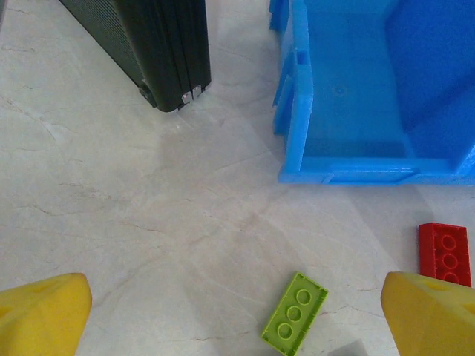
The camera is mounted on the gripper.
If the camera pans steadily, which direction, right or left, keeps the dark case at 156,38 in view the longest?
left
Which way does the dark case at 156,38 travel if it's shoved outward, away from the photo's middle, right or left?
left
